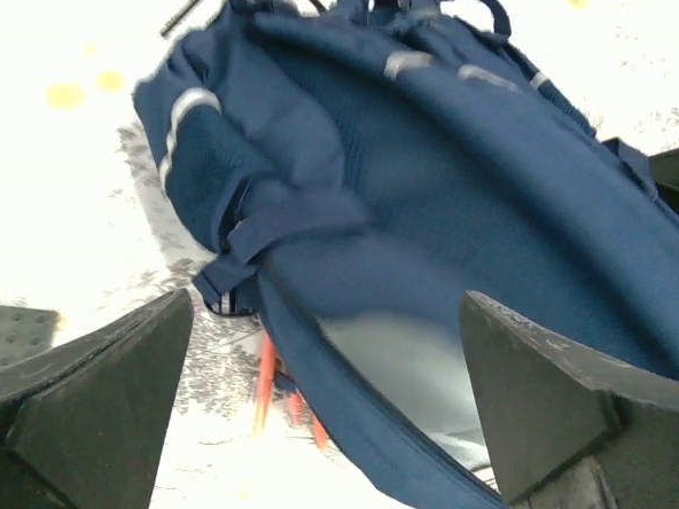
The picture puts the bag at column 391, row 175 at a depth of 28 centimetres.
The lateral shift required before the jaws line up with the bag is 4 centimetres right.
